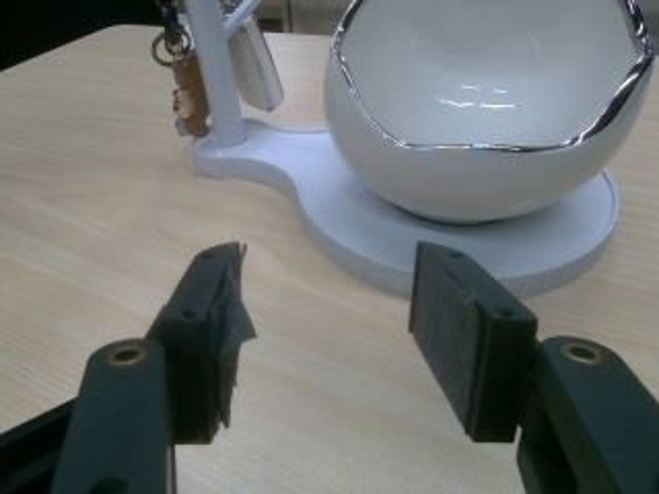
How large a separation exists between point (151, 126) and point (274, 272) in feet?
0.658

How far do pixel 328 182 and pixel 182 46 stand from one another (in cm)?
11.9

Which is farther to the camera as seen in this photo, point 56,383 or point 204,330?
point 56,383

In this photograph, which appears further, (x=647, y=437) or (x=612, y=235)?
(x=612, y=235)

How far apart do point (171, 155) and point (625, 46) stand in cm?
26.3

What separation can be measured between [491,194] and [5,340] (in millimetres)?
228

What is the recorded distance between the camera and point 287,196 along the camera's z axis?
0.270 meters

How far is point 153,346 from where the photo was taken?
0.068 meters

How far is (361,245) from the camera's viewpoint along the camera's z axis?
0.219 meters

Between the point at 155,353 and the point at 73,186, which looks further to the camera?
the point at 73,186

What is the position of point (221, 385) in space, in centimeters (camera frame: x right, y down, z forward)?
(-1.9, 2.5, 7.8)

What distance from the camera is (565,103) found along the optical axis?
8.81 inches

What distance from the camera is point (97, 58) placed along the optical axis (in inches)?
18.62

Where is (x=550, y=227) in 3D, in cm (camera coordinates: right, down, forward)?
(10.6, -0.9, 22.6)

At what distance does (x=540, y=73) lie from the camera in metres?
0.234

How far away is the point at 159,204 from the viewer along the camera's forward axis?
270 millimetres

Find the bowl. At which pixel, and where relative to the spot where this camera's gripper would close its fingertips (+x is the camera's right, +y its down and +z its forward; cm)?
(478, 93), offset (8.0, -8.8, 13.2)

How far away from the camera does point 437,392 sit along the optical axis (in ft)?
0.574
